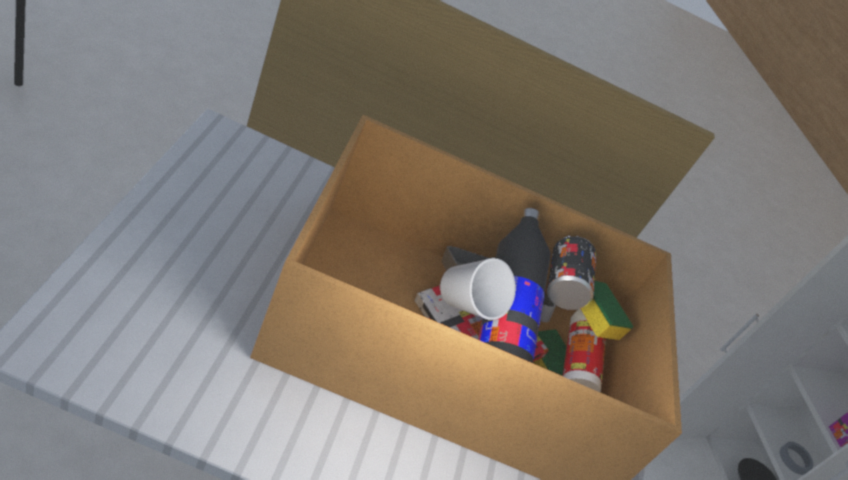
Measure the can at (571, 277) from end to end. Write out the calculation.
Real size ≈ 12.1 cm
Edges: (568, 308), (577, 237)
Size in the image = √((577 − 568)² + (308 − 237)²) = 72 px
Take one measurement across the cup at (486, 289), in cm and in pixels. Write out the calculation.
Real size ≈ 11.0 cm
Edges: (441, 289), (514, 289)
Size in the image = 514 − 441 = 73 px
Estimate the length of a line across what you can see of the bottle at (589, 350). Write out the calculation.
Real size ≈ 6.2 cm
Edges: (567, 348), (604, 352)
Size in the image = √((604 − 567)² + (352 − 348)²) = 37 px
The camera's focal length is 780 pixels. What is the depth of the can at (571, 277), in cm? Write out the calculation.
Depth = focal length × real size / size in the image = 780 × 12.1 / 72 = 131.1 cm
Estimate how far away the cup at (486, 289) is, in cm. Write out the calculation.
Depth = focal length × real size / size in the image = 780 × 11.0 / 73 = 117.5 cm
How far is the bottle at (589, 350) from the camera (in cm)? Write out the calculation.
Depth = focal length × real size / size in the image = 780 × 6.2 / 37 = 130.7 cm
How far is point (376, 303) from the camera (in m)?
1.058
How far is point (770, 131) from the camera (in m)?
4.574
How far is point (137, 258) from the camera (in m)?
1.242
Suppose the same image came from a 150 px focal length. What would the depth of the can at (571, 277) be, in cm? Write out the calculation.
Depth = focal length × real size / size in the image = 150 × 12.1 / 72 = 25.2 cm
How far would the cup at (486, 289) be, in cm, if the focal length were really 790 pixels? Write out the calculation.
Depth = focal length × real size / size in the image = 790 × 11.0 / 73 = 119.0 cm
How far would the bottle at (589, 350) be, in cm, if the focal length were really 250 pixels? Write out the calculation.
Depth = focal length × real size / size in the image = 250 × 6.2 / 37 = 41.9 cm
